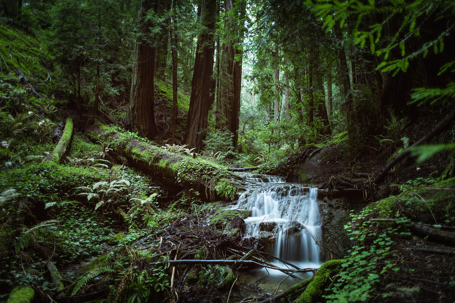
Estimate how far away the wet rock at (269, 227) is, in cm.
440.6
